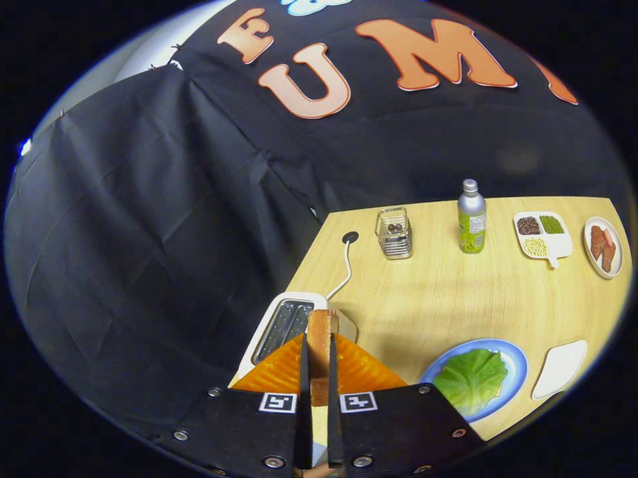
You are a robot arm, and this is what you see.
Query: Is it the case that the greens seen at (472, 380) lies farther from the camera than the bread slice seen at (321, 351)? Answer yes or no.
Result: yes
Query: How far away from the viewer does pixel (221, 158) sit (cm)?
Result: Pixel (221, 158) sits about 84.3 centimeters away.
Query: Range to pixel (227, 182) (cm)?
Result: About 87.2 centimeters from the camera.
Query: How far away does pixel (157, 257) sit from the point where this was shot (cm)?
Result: Depth: 66.3 centimeters.
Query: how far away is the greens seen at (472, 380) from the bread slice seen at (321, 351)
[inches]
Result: About 12.1 inches, straight-line.
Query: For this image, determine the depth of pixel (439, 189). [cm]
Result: Close to 68.2 centimeters.
